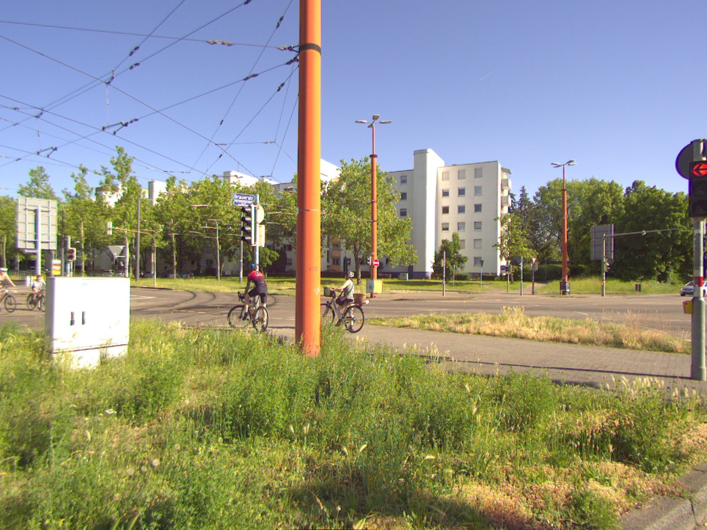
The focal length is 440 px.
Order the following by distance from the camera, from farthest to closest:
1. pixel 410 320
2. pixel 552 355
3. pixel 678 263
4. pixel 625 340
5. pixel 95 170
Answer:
pixel 678 263
pixel 95 170
pixel 410 320
pixel 625 340
pixel 552 355

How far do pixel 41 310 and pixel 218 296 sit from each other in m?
22.4

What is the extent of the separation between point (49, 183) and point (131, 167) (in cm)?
1822

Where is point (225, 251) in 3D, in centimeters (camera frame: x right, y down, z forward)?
(-2341, -226, 7806)

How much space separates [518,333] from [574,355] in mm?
2913

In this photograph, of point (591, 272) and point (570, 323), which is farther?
point (591, 272)

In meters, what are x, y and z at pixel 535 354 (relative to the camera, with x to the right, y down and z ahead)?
(3.40, 1.61, 8.30)

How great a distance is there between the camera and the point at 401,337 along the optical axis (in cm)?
1025

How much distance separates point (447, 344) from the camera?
9.38 meters

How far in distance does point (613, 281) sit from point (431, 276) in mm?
23104

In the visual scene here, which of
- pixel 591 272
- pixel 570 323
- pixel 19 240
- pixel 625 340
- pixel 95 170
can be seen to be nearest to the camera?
pixel 625 340

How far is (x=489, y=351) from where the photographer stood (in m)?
8.45

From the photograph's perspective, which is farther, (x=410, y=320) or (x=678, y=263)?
(x=678, y=263)

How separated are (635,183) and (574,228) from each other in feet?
42.3

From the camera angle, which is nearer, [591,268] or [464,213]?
[591,268]

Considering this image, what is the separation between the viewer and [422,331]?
1142 cm

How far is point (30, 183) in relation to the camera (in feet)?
175

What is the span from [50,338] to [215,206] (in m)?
51.2

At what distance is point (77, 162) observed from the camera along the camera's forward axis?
1931 inches

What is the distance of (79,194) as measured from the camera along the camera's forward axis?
161 ft

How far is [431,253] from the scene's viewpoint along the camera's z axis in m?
73.3

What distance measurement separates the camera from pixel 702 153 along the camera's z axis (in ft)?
22.8

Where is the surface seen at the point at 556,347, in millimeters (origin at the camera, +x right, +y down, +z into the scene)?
(4170, 1637, 9160)
